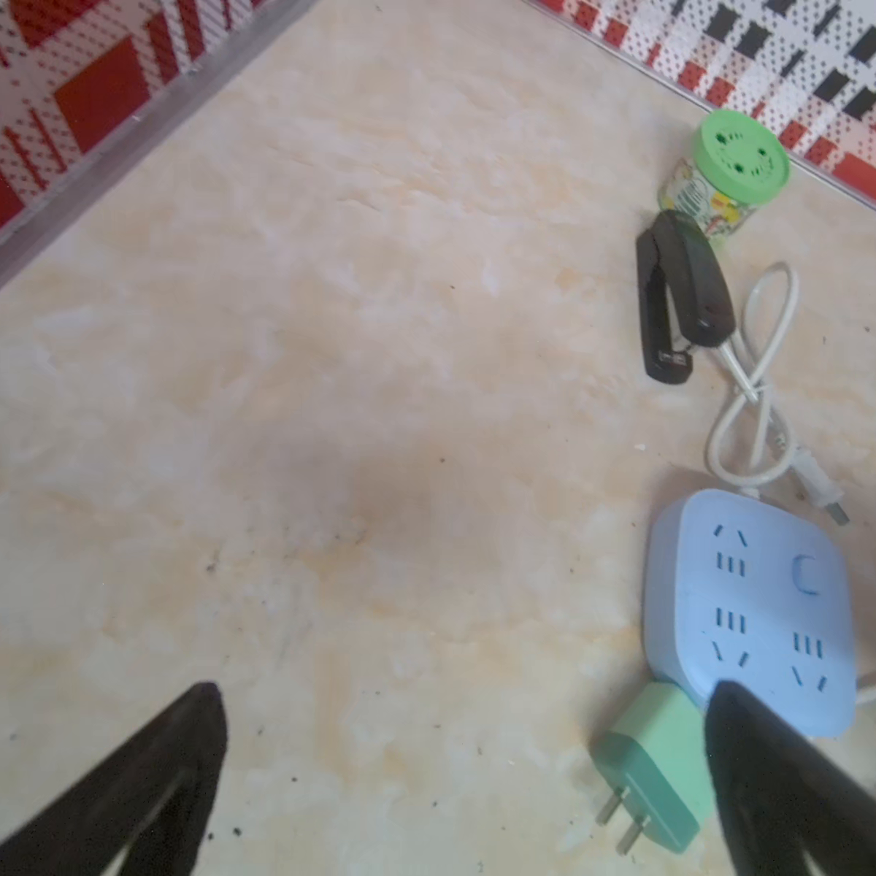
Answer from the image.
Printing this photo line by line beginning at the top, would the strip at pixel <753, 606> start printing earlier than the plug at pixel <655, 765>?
yes
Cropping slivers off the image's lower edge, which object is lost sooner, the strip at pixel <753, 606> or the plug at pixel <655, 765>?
the plug
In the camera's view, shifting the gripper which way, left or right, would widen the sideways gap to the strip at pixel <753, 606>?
left
